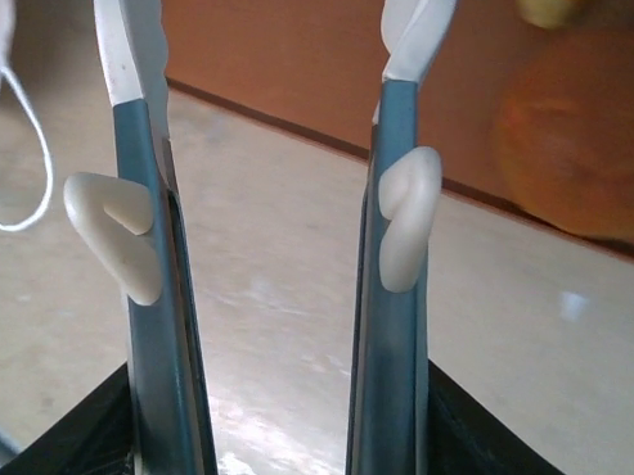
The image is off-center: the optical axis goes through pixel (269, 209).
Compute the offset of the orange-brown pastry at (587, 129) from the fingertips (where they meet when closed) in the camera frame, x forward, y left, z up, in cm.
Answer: (10.8, -12.8, 6.5)
